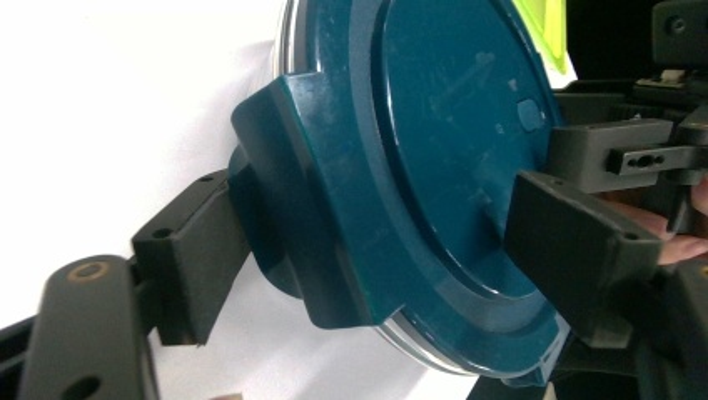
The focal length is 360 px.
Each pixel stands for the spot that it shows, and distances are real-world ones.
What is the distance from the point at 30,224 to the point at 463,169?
0.107 metres

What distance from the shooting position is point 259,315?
122 millimetres

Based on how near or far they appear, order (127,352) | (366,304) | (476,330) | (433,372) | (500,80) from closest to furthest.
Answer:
(127,352), (366,304), (476,330), (500,80), (433,372)

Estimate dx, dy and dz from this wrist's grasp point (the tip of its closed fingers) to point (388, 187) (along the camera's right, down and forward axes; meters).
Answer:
(-0.004, -0.009, -0.042)

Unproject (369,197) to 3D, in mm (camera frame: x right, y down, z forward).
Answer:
(3, 0, 66)

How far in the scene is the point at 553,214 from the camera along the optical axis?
0.252 feet

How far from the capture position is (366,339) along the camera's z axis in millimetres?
151

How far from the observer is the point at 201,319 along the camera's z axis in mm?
70

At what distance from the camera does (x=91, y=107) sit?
0.102 metres

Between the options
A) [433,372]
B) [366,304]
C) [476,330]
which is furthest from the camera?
[433,372]

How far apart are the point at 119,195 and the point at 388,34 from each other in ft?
0.279

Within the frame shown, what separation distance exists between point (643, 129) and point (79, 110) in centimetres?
17.6

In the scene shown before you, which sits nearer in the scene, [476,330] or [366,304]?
[366,304]

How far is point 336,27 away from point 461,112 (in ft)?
0.134

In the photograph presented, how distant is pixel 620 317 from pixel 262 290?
3.93 inches

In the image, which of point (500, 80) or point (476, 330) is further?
point (500, 80)

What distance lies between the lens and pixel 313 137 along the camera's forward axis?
6.0 cm

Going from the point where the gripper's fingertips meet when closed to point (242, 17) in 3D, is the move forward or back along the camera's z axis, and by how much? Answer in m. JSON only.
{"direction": "forward", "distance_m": 0.031}

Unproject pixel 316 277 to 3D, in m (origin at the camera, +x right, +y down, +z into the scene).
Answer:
(-0.007, 0.015, 0.071)

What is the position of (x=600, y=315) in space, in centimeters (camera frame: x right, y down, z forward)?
(4.6, 2.2, 6.6)

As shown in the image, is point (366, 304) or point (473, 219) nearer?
point (366, 304)

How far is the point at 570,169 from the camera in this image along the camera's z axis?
116 millimetres

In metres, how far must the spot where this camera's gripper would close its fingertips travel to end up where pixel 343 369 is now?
0.067

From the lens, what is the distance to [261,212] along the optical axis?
0.248ft

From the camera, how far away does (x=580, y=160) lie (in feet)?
0.369

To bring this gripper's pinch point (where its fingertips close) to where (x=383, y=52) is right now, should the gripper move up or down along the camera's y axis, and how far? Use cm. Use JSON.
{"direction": "up", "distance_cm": 3.7}

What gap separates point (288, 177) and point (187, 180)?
6.7 cm
